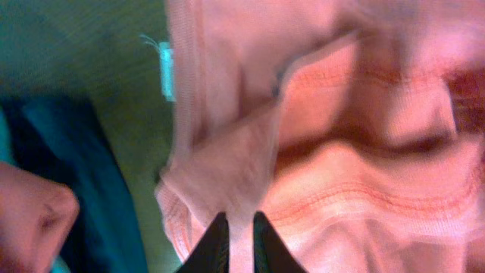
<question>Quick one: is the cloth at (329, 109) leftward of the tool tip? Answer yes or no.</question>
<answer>No.</answer>
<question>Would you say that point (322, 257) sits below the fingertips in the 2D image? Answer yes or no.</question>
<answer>Yes.</answer>
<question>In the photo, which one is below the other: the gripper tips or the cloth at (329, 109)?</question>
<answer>The gripper tips.</answer>
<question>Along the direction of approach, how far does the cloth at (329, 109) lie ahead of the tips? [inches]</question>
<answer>1.9 inches.</answer>
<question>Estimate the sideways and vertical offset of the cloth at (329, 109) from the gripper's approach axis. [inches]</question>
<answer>Right 1.8 inches and up 1.2 inches.</answer>
